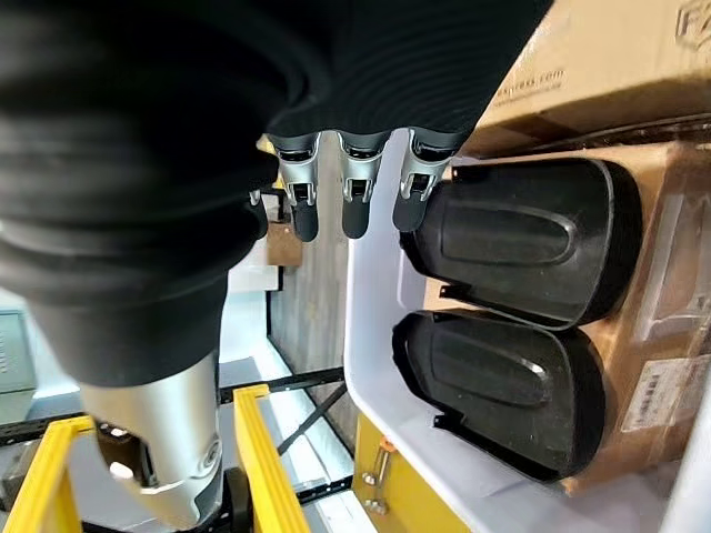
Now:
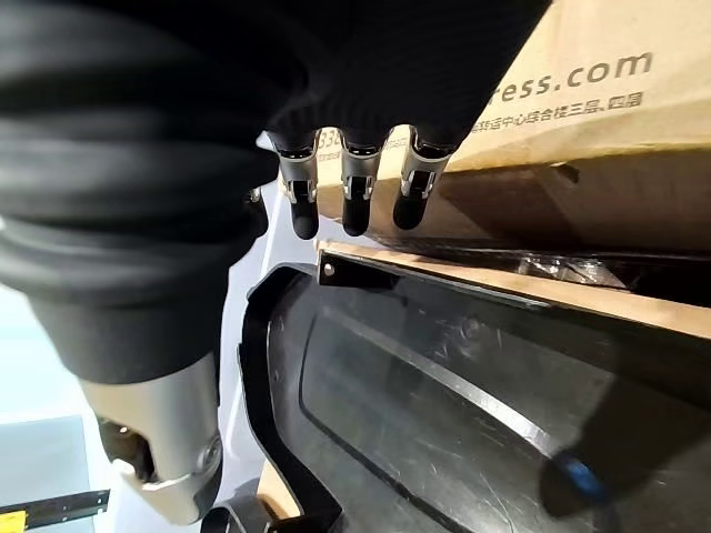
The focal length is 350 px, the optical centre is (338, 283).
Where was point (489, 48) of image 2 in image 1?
on the gripper
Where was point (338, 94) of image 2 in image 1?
on the gripper
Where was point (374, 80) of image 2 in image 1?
on the gripper
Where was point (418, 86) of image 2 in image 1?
on the gripper
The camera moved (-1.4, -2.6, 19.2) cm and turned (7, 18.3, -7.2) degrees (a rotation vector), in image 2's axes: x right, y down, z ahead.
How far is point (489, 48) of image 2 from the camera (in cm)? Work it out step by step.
In image 1: it moves with the camera, so can't triangulate
Depth ≈ 6.1 cm
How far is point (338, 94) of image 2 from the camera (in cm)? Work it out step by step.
In image 1: it moves with the camera, so can't triangulate
Depth ≈ 7.0 cm
